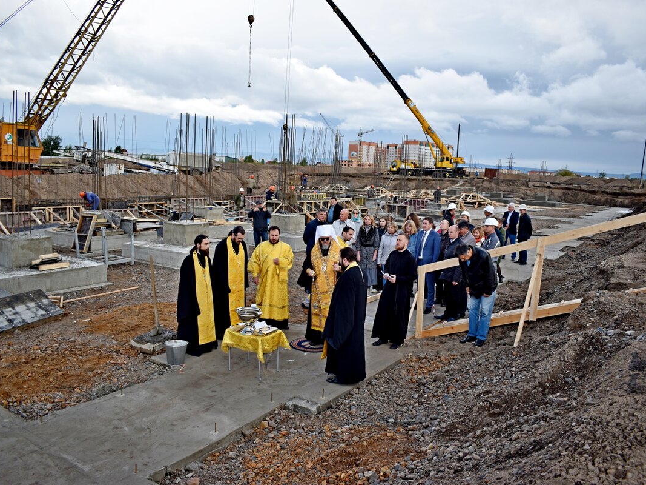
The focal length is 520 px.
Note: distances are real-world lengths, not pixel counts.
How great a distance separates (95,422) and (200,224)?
8.05 meters

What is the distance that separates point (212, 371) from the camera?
5852 mm

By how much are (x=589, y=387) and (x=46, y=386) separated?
208 inches

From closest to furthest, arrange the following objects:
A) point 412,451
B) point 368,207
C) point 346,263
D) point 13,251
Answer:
1. point 412,451
2. point 346,263
3. point 13,251
4. point 368,207

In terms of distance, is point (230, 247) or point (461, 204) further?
point (461, 204)

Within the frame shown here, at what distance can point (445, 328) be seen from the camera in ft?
23.8

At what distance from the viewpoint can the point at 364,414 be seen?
5.04 m

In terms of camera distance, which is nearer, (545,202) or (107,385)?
(107,385)

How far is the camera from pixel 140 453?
416 cm

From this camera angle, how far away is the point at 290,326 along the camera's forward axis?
771cm

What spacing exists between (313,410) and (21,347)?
415 cm

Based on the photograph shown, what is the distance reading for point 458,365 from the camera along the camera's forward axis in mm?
6181

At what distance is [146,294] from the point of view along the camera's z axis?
975cm

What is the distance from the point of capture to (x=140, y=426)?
15.0ft

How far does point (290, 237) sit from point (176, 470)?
1101cm

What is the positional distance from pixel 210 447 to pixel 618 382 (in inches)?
129

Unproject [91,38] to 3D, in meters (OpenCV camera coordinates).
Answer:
(-13.24, -11.64, 29.57)

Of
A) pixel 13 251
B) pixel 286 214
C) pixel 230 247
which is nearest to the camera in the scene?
pixel 230 247

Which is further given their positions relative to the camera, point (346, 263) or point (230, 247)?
point (230, 247)

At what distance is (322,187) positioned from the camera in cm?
4469

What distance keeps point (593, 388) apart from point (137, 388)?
4274 millimetres

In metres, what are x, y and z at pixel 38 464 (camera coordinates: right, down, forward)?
(-2.18, 1.70, 3.97)

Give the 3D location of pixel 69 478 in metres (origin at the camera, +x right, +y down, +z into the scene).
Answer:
(-1.87, 1.73, 3.81)
